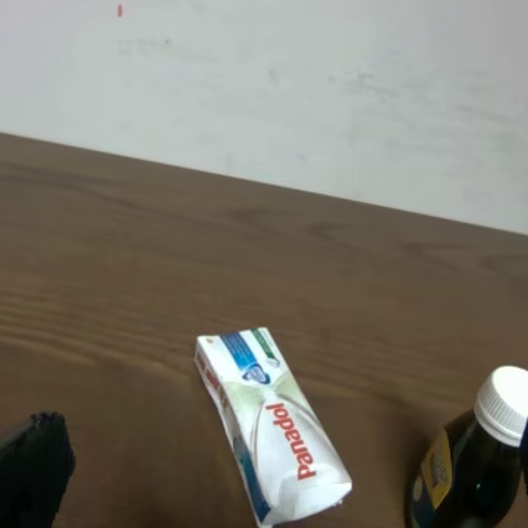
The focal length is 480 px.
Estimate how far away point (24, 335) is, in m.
0.33
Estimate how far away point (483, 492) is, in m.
0.22
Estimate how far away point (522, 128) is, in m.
0.56
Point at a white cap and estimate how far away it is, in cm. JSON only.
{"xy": [515, 401], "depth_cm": 20.4}
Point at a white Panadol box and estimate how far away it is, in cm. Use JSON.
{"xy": [272, 426], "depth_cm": 26.4}
